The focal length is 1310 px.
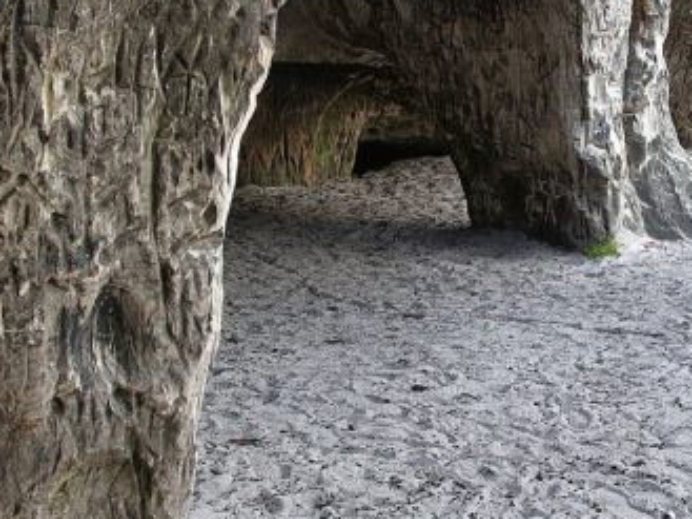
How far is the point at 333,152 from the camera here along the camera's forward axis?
9570 mm

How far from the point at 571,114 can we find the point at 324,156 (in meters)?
3.09

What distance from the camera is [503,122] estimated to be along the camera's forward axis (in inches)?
278

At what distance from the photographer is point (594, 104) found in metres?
6.72

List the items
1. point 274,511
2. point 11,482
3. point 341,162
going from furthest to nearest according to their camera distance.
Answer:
point 341,162 → point 274,511 → point 11,482

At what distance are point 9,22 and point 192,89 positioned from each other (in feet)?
1.50

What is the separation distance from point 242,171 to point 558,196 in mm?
3011

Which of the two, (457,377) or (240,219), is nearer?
(457,377)

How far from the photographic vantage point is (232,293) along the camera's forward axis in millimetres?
6449

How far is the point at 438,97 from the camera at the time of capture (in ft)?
24.0

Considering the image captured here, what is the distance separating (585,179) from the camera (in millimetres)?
6834

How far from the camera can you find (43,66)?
265 centimetres

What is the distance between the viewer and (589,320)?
5739 millimetres

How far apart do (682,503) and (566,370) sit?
1.32 meters

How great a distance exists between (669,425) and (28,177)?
8.35 ft

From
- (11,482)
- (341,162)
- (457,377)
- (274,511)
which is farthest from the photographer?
(341,162)

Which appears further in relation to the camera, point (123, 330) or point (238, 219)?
point (238, 219)

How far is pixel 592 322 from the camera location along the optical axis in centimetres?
570

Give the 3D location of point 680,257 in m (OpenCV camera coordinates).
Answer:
(1.75, -0.01, 6.73)

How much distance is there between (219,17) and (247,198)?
5.85 m

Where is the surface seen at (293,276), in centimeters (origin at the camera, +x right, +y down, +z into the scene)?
(-26, 8, 676)

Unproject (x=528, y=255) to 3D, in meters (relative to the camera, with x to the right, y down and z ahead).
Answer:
(0.97, -0.02, 6.91)

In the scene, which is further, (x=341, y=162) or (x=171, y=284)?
(x=341, y=162)
